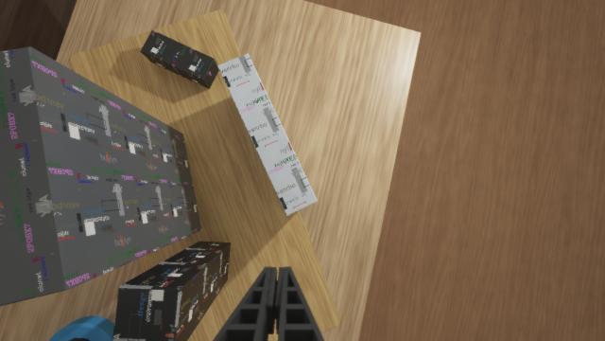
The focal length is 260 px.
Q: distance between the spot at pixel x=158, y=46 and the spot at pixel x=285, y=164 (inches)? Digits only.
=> 10
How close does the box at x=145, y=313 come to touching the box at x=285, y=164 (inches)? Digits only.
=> 4
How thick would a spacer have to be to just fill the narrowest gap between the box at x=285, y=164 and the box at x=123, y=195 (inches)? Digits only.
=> 3
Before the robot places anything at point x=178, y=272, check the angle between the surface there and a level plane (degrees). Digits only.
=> 90
